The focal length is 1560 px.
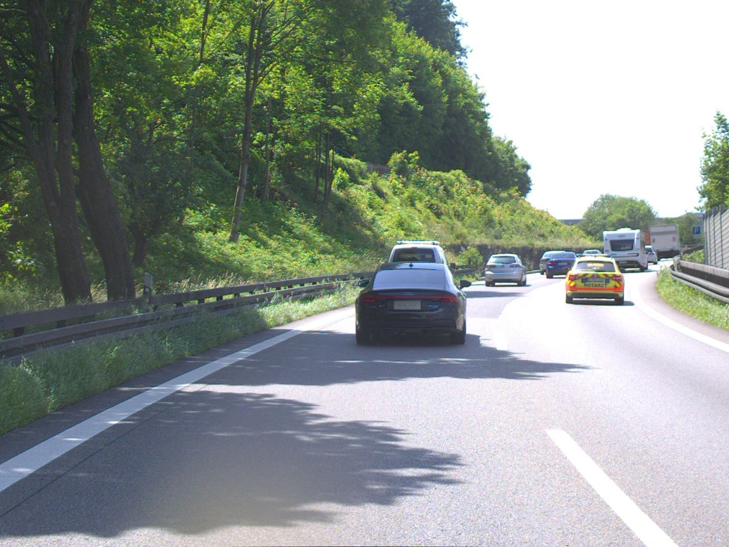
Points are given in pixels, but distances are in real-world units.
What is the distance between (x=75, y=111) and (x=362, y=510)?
18.9 metres

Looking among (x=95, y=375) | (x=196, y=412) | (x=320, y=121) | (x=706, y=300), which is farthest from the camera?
(x=320, y=121)

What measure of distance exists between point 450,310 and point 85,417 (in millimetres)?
11742

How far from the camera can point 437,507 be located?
378 inches

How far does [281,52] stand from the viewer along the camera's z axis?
6505cm

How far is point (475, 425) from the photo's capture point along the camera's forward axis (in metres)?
14.5

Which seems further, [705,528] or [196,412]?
[196,412]

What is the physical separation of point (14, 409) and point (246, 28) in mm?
54063

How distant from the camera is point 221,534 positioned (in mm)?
8504

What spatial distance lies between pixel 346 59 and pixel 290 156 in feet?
31.3

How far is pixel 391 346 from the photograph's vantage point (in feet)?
86.4

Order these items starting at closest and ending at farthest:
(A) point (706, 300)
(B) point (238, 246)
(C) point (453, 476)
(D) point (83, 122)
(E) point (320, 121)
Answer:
1. (C) point (453, 476)
2. (D) point (83, 122)
3. (A) point (706, 300)
4. (B) point (238, 246)
5. (E) point (320, 121)

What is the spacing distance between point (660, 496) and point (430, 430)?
376cm

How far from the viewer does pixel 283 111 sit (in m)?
73.4

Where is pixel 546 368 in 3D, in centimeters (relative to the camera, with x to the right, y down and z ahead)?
(251, 130, 2159)

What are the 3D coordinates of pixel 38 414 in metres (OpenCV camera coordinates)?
(-2.93, 1.26, 14.03)

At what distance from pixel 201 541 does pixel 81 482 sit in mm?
2325

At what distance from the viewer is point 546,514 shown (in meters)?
9.43

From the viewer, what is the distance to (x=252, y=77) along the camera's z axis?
7821 centimetres

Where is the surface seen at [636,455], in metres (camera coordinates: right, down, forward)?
(2.14, 1.43, 12.34)

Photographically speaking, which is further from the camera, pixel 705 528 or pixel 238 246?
pixel 238 246

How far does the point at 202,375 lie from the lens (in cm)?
1979

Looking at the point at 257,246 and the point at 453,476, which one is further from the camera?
the point at 257,246
